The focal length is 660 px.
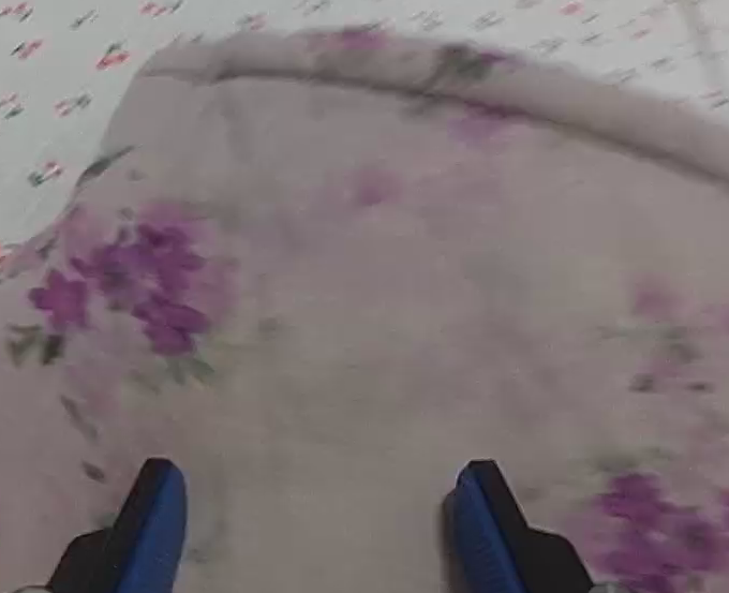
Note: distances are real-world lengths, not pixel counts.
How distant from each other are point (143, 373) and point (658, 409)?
0.11 meters

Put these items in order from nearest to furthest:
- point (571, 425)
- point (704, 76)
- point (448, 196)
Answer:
point (571, 425)
point (448, 196)
point (704, 76)

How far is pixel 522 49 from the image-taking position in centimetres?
27.5

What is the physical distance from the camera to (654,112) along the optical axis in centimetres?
18.8

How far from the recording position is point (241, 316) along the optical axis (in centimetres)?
13.7

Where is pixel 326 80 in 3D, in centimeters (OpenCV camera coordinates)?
(-1.1, -6.4, 18.7)

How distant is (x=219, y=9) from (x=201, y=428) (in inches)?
8.65

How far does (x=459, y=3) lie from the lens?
291 millimetres

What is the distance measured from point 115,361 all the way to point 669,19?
1.119ft

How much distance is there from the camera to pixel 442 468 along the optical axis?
122 mm

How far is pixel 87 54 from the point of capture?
0.25 m

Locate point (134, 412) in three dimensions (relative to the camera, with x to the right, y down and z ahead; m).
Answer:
(-0.044, 0.022, 0.120)

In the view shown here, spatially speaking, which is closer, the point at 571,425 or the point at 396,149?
the point at 571,425

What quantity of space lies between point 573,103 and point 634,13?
18.2 centimetres

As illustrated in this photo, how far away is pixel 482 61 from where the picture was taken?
7.58 inches

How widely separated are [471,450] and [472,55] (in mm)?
126

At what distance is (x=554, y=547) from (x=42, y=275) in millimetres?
116

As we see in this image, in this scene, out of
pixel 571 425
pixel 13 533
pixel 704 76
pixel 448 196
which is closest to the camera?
pixel 13 533

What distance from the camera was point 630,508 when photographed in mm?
118

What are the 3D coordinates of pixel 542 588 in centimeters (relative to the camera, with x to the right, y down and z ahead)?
(2.5, 4.0, 8.2)

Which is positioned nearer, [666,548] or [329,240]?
[666,548]

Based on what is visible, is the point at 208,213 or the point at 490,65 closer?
the point at 208,213

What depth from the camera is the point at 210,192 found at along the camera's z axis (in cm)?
15.5
